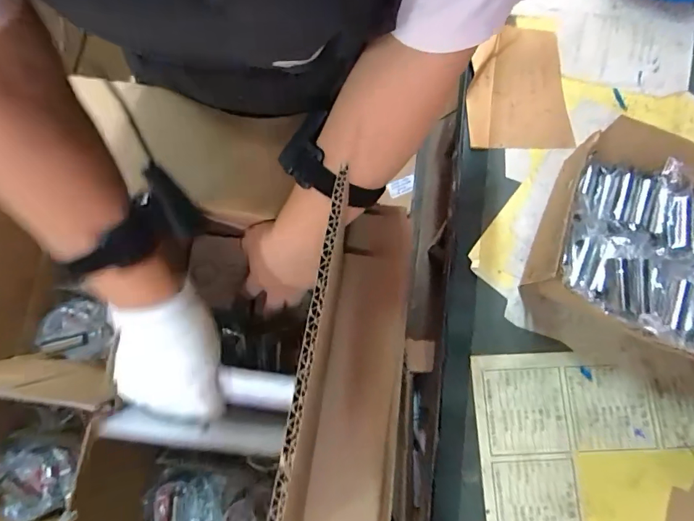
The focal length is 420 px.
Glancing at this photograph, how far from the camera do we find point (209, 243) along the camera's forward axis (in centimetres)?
50.2

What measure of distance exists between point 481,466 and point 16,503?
516 millimetres

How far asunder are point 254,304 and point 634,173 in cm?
43.2

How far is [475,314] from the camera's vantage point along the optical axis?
441 mm

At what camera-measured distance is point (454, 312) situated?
44.1 cm

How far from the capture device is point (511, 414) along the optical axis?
0.43m

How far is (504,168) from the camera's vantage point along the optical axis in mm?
461

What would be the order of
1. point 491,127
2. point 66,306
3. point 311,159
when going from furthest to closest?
point 66,306 > point 491,127 > point 311,159

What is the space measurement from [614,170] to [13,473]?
729 mm

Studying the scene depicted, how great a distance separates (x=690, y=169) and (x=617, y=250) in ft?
0.36

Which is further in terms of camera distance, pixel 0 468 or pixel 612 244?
pixel 0 468

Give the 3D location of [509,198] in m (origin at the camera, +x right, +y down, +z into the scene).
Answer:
(0.181, -0.070, 0.460)

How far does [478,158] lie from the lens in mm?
466

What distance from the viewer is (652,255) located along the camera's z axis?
38.7 cm

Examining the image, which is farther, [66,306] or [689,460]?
[66,306]

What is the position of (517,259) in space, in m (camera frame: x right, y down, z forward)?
(0.182, -0.003, 0.448)

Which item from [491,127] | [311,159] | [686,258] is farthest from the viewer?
[491,127]

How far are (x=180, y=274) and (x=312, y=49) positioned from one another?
216 millimetres

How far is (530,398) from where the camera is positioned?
429 mm

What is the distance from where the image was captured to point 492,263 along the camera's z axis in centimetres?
44.6

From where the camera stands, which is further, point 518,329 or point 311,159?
point 518,329

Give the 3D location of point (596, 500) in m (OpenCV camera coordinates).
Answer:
(0.233, 0.220, 0.407)

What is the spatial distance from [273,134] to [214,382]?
28.7 centimetres
